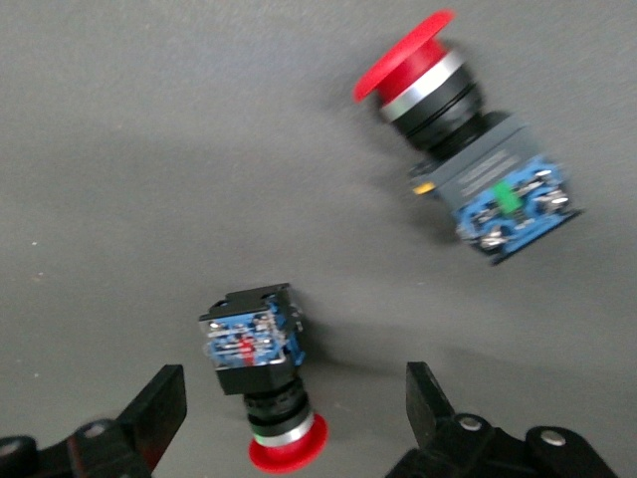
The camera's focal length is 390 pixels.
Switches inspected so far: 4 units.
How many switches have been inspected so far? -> So far, 4 units have been inspected.
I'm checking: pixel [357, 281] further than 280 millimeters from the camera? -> no
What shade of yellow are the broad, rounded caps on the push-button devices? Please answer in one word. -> Red
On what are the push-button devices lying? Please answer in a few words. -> On a plain grey surface
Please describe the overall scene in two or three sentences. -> Two push-button switches with broad red caps and blue contact sections lie on a grey surface. One is at the upper right and the other is near the lower centre. Two black gripper fingers are visible at the bottom edge of the view.
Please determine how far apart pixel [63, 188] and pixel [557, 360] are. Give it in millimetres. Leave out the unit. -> 243
